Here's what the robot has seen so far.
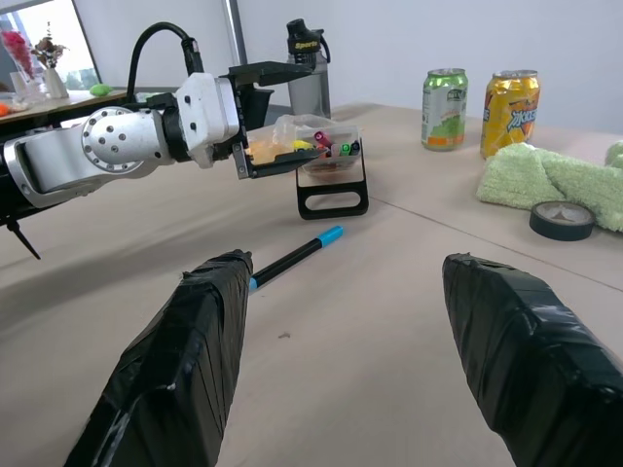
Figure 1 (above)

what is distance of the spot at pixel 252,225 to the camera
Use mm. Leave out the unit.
427
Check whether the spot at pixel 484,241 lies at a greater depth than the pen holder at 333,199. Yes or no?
No.
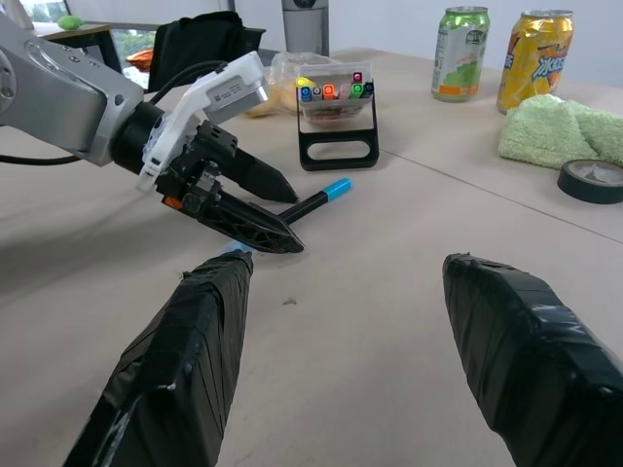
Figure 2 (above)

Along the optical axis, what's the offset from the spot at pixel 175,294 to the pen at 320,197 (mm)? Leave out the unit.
245
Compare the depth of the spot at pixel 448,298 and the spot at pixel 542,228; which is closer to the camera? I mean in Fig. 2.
spot at pixel 448,298
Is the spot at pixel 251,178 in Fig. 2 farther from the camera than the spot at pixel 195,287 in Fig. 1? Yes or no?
Yes.
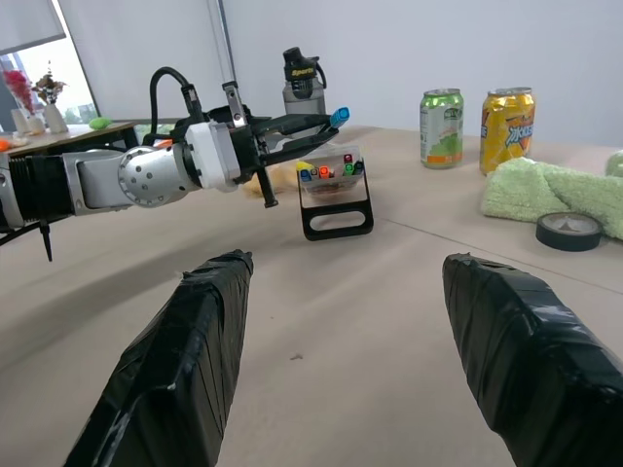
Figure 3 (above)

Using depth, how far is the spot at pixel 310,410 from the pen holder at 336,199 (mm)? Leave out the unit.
242
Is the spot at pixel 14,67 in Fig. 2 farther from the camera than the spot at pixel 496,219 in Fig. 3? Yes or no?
No.
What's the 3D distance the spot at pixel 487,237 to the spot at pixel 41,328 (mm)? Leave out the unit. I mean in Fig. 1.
391
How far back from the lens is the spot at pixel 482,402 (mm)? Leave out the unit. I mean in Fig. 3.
77
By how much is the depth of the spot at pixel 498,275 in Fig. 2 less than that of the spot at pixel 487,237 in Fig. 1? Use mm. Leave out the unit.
275
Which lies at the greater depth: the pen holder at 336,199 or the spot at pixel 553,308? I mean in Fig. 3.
pen holder at 336,199
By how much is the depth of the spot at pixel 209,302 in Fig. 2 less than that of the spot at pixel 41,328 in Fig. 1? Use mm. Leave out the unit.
240
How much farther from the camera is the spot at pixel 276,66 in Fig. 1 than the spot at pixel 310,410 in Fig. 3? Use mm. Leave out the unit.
92
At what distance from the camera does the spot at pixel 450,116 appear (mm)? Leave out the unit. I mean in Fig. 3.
535
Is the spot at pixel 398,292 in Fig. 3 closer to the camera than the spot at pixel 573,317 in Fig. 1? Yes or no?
No.
